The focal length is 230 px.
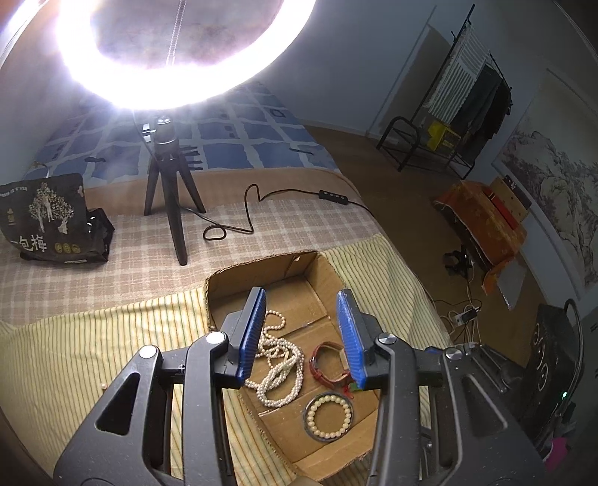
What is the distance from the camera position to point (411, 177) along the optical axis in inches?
66.93

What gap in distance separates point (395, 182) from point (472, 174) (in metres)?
1.967

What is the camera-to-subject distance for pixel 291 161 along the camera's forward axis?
611 mm

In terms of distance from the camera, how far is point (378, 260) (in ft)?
1.426

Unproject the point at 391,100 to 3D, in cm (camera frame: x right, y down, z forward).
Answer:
(83.7, -124.1, 173.3)

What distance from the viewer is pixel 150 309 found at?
0.799ft

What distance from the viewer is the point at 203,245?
343 mm

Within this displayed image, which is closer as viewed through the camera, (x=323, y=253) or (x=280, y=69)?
(x=323, y=253)

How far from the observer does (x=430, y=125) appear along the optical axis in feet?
5.626

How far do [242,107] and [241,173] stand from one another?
0.503m

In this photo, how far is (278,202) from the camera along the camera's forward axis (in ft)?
1.501

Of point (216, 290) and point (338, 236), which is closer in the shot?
point (216, 290)

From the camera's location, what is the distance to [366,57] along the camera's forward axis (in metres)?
1.333

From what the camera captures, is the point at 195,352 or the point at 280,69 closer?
the point at 195,352

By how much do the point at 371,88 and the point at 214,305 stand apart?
2001mm

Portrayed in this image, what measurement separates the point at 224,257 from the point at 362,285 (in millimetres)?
234

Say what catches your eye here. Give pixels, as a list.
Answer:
- pearl necklace [279, 365]
- black snack bag [49, 221]

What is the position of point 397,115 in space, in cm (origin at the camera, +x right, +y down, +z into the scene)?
(95.2, -117.9, 189.5)
